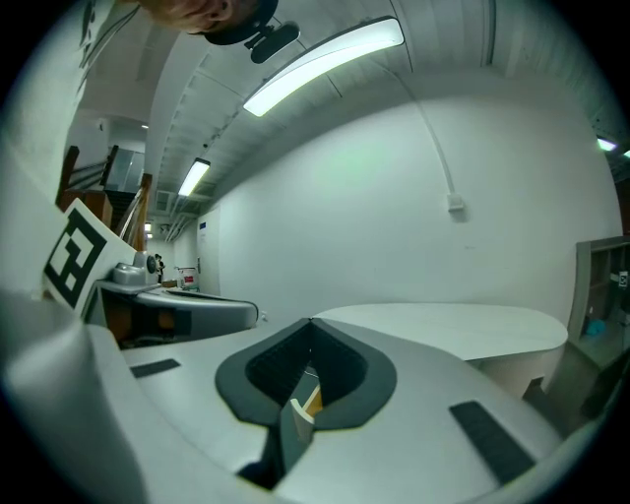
Would you say the point at x=316, y=173 is behind the point at x=212, y=215, depth-wise, from the camera's view? Return a boolean.
false
Would you say the point at x=203, y=274 is behind the point at x=293, y=298, depth-wise, from the camera's view? Return a boolean.
true
Would you say the point at x=346, y=245 is behind the point at x=280, y=210, depth-wise, from the camera's view? Return a boolean.
false
If I'm looking through this camera, how far away is the point at x=264, y=279? Tell me briefly.
Relative to the camera, the point at x=264, y=279 sits at a depth of 1.55m.
Please give distance of the point at x=264, y=279 from the point at x=316, y=173. Tell me briefly.
The straight-line distance between the point at x=264, y=279 and the point at x=316, y=173 is 1.18m.
